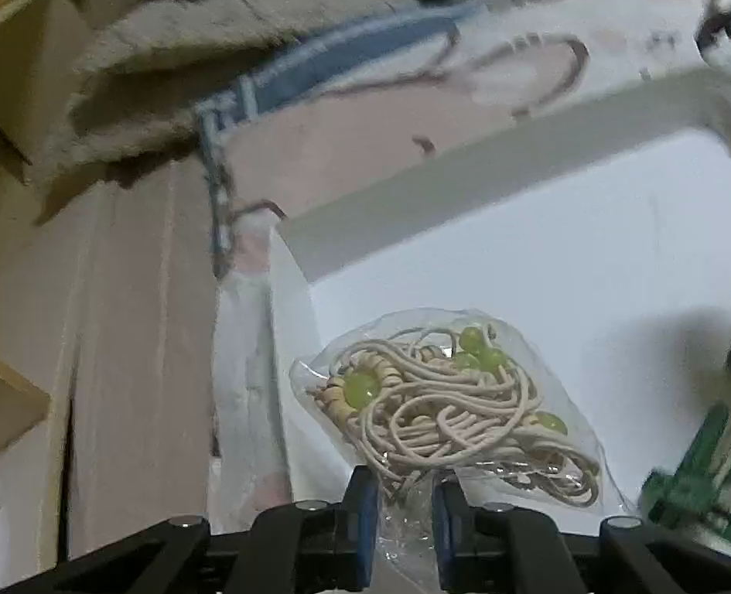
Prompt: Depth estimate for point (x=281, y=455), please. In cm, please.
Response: 26.7 centimetres

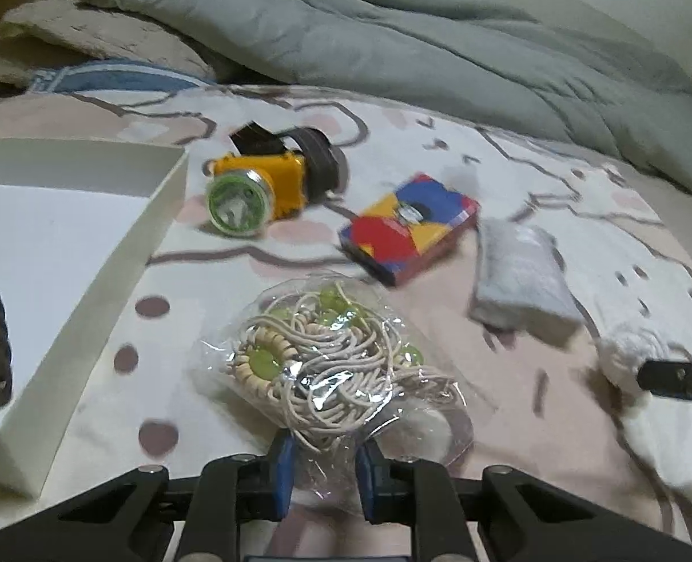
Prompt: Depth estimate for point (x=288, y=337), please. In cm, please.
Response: 16.2 centimetres

